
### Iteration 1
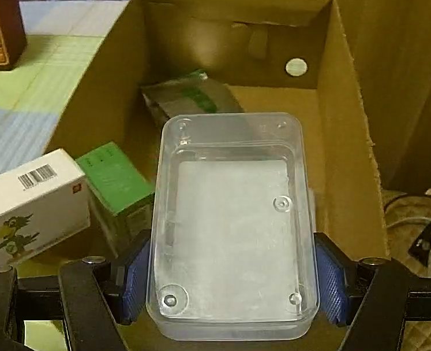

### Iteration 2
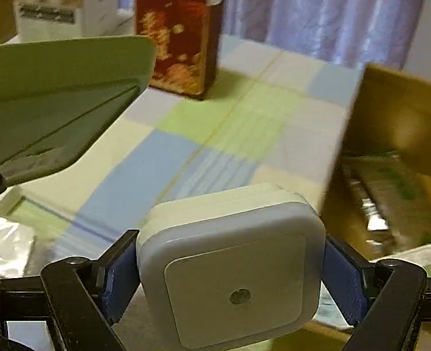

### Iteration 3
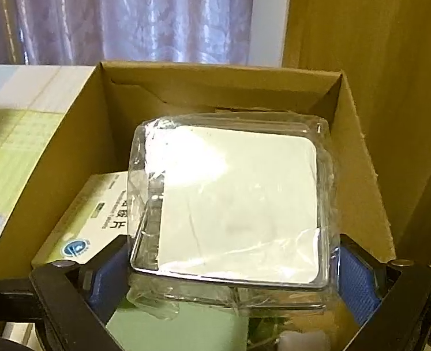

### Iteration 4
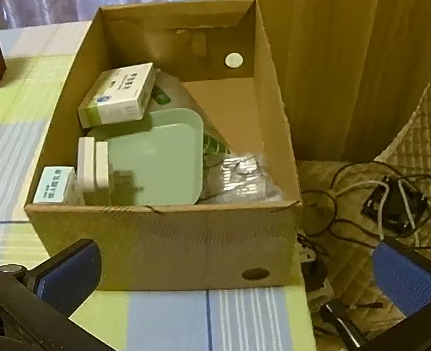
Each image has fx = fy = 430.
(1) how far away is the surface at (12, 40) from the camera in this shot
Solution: about 28.0 inches
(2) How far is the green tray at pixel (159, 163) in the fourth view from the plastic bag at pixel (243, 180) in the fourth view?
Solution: about 3.4 inches
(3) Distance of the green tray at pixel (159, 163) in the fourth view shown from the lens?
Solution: about 16.9 inches
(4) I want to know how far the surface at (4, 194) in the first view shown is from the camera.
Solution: about 7.1 inches
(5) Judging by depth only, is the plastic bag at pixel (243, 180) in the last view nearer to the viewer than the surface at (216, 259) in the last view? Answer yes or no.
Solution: no
